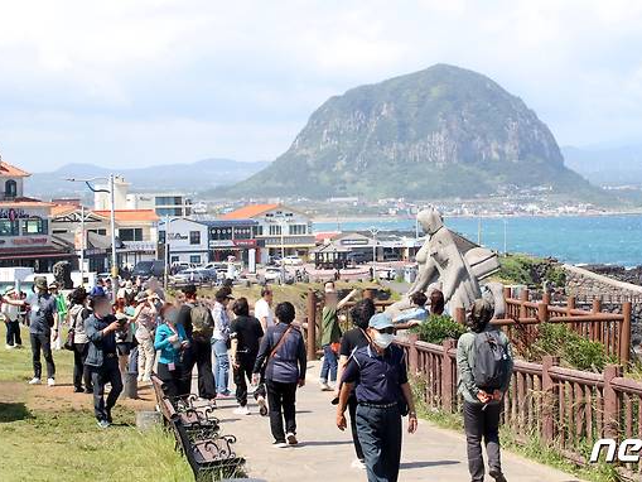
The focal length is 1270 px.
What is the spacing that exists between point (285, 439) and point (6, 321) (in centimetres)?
1490

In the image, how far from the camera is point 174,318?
1694 centimetres

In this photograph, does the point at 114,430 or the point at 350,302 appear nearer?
the point at 114,430

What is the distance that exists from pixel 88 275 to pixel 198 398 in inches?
1828

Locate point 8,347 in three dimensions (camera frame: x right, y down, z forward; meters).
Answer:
(-6.68, 2.28, 27.35)

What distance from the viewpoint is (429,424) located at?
51.8 ft

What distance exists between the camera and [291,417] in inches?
560

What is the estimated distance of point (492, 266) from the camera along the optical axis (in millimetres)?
20726

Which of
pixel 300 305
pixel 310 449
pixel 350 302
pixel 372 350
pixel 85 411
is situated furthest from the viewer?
pixel 300 305

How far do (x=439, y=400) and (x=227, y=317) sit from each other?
3734mm

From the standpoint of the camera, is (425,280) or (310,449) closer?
(310,449)

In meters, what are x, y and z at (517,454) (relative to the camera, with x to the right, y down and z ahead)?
(2.11, 2.29, 13.62)

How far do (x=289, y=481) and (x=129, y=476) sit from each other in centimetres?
177

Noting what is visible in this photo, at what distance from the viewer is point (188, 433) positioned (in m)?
12.8

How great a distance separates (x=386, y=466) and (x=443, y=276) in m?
9.55

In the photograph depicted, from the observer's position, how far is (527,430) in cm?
1387

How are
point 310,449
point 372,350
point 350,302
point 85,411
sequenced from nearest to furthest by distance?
point 372,350 < point 310,449 < point 85,411 < point 350,302

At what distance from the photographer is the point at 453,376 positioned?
1574 centimetres

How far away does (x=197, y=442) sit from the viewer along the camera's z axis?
1240 cm

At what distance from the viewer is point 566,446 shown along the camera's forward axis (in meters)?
13.1

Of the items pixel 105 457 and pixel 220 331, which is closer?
pixel 105 457

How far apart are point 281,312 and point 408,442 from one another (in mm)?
2062

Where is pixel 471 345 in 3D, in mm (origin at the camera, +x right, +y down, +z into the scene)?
(1306, 905, 11053)
